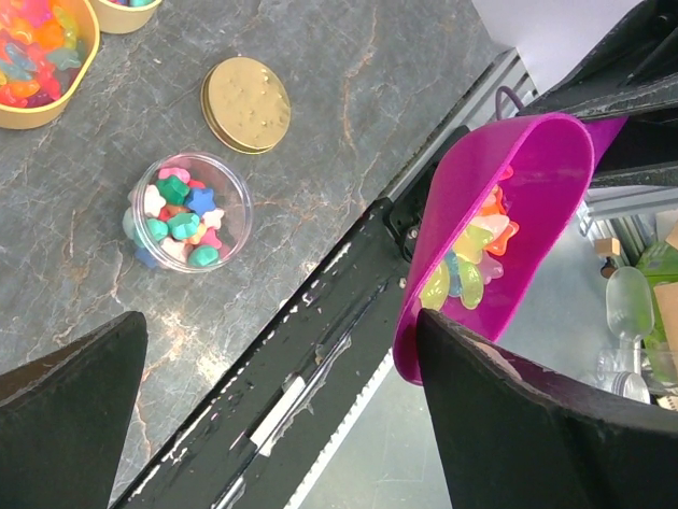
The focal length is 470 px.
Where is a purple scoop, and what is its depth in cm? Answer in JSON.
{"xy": [540, 144], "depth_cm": 17.6}
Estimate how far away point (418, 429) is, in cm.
49.0
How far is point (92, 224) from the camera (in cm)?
33.3
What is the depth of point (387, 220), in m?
0.492
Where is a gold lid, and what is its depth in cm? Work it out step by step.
Location: (246, 110)
Edge pixels: (218, 64), (273, 146)
Apparent span = √((273 − 218)² + (146 − 64)²) = 99 px
Actual span ≈ 8.1 cm
Distance = focal length × actual span / apparent span = 470 × 8.1 / 99 = 38.5 cm
